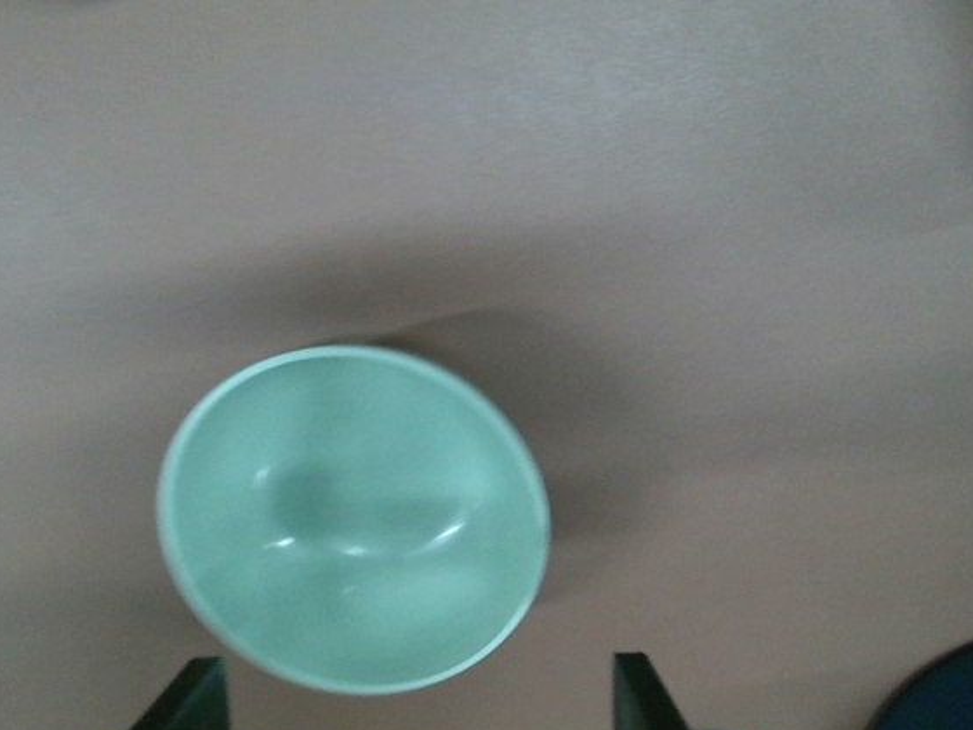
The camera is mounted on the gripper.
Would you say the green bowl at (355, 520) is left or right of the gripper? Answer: Left.
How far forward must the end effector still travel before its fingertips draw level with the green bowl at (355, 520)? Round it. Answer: 12 centimeters.
